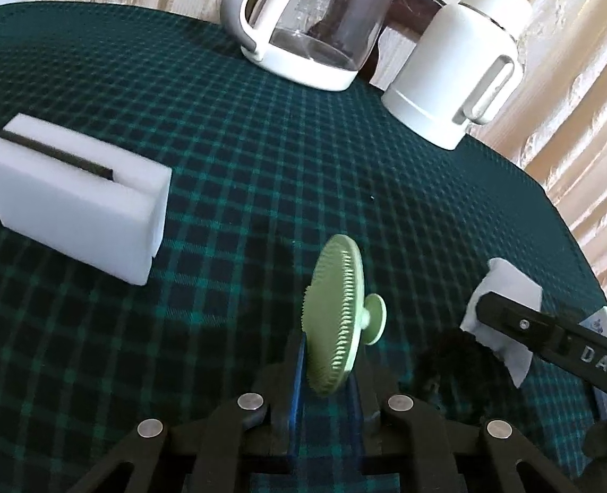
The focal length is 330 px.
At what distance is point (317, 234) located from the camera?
183 millimetres

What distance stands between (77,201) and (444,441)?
12.7 centimetres

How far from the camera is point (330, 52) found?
0.32 meters

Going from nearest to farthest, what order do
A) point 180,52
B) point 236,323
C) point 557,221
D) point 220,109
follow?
point 236,323
point 220,109
point 180,52
point 557,221

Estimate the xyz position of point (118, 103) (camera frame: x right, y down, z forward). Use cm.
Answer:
(-13.3, -10.2, 19.1)

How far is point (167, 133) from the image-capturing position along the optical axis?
0.621 feet

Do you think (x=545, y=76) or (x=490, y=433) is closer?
(x=490, y=433)

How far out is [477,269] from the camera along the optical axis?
0.23 metres

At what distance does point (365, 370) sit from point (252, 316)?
0.192 ft

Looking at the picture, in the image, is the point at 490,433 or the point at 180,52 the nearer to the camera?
the point at 490,433

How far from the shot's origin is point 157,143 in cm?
18.0

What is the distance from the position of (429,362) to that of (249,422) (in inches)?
4.53

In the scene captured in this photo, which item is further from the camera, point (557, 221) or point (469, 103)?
point (557, 221)

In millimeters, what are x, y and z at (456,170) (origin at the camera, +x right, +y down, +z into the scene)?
(184, -93, 358)

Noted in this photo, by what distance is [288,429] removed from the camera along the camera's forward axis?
0.07 m

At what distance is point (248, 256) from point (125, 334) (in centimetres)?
6.8

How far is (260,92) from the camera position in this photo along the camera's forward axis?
27.6cm

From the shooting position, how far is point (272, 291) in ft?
0.48

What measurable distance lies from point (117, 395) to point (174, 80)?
9.63 inches

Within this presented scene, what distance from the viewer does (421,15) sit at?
0.48 m

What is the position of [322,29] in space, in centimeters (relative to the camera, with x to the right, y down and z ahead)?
(1.6, -23.3, 29.7)

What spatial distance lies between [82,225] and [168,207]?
5.8cm

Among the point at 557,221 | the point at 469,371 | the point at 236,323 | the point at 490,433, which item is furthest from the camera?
the point at 557,221
